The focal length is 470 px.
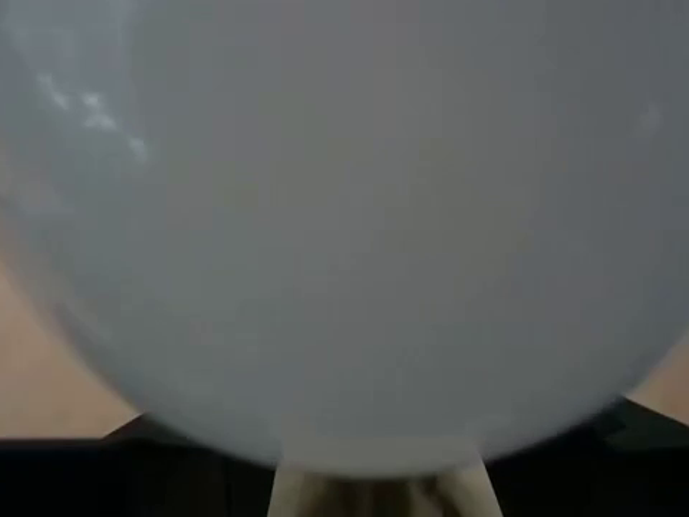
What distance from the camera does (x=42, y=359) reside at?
19.9 cm

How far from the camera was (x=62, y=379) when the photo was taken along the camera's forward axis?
0.634 feet

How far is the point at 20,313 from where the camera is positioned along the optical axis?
214 mm

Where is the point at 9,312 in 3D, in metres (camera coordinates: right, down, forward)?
(-0.160, 0.026, 0.214)

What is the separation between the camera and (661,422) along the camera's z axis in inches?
2.48

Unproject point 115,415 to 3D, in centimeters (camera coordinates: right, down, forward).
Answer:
(-9.3, 6.4, 18.4)

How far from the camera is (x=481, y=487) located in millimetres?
145

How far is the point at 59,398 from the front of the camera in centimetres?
18.7

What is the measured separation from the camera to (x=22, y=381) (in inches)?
7.53

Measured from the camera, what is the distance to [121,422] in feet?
0.598

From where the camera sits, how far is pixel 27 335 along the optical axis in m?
0.206
